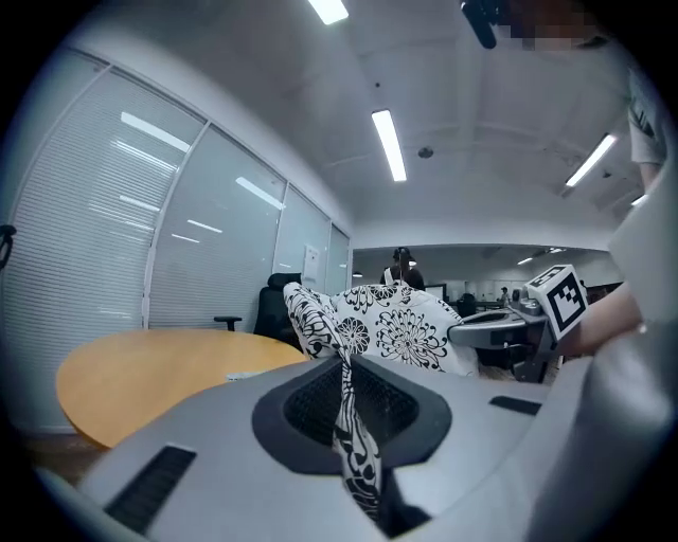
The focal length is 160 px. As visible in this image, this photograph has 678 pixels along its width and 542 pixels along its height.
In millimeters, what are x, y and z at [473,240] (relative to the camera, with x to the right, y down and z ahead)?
(2435, -573, 2408)

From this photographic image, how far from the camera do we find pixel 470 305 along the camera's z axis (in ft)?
6.23

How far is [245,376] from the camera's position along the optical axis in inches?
16.79

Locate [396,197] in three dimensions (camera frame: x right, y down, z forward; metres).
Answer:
(1.256, -1.660, 3.249)

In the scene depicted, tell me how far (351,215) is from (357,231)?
39.6 cm

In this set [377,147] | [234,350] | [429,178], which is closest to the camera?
[234,350]

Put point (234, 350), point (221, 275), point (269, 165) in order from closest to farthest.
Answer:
point (234, 350) < point (221, 275) < point (269, 165)

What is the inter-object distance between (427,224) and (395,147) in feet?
5.80

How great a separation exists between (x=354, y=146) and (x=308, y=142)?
0.80 metres

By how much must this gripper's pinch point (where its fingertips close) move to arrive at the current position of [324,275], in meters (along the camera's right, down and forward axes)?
(-0.258, 0.009, 2.461)

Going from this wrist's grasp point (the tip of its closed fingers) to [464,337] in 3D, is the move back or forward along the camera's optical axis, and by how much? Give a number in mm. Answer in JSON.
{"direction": "forward", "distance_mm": 62}

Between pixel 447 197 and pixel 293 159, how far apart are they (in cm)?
297.7

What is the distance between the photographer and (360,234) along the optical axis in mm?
3502

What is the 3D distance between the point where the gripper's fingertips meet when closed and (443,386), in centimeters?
6.5

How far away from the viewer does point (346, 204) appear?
3355mm

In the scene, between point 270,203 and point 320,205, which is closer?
point 270,203

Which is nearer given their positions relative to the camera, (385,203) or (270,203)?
(270,203)

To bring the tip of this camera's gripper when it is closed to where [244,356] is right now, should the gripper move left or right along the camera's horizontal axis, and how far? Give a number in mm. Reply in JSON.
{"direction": "left", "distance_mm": 426}

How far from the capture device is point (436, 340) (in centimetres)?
19.0

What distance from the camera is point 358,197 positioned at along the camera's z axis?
12.114 ft

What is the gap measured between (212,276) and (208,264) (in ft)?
0.34

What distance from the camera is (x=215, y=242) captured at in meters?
1.08

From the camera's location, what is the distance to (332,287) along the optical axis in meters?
2.78

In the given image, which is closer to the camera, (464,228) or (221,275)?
(221,275)

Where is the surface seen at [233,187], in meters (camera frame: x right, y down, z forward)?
(-0.957, -0.759, 1.183)

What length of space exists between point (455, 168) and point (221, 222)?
3.83 m

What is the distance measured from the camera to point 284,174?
1720 millimetres
